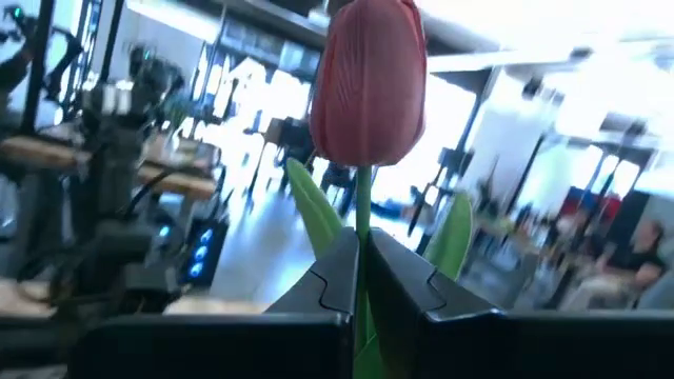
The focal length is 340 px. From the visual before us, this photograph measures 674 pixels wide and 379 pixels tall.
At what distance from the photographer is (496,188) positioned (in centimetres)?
399.6

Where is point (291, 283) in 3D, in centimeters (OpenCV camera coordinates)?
(-33.8, 74.9, 263.9)

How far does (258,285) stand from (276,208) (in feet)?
5.883

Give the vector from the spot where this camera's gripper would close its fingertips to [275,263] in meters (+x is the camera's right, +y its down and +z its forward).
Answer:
(-0.507, 0.624, 2.744)

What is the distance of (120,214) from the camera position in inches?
16.93

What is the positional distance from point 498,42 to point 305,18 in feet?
7.905

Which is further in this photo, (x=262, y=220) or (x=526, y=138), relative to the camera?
(x=526, y=138)

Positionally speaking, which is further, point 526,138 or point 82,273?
point 526,138

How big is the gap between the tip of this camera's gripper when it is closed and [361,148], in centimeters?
3.1

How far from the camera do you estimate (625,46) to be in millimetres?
3240

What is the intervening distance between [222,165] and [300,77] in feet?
8.828

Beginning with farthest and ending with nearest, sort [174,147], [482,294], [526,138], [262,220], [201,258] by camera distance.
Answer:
[526,138], [262,220], [482,294], [201,258], [174,147]

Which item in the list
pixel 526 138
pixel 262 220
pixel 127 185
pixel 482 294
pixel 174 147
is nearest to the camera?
pixel 127 185

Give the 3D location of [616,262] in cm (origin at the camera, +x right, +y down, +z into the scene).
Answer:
(274.4, 74.3, 330.0)

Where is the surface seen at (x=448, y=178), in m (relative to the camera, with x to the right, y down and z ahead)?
(1.284, -0.092, 3.890)

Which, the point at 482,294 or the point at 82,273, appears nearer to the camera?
the point at 82,273

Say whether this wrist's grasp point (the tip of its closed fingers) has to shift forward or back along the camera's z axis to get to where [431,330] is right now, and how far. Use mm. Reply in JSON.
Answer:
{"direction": "back", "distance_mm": 53}

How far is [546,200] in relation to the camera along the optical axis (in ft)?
12.383

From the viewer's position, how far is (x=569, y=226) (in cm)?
305.6

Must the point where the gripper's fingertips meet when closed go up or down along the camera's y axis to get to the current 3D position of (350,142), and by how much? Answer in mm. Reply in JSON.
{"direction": "up", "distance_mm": 32}

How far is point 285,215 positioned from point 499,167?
2654 millimetres

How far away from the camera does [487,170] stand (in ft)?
13.756

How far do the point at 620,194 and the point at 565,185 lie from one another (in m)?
0.497

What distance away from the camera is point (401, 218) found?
502.0cm

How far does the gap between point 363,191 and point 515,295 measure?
322.5cm

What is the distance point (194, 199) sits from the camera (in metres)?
1.492

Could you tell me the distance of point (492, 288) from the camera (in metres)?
3.167
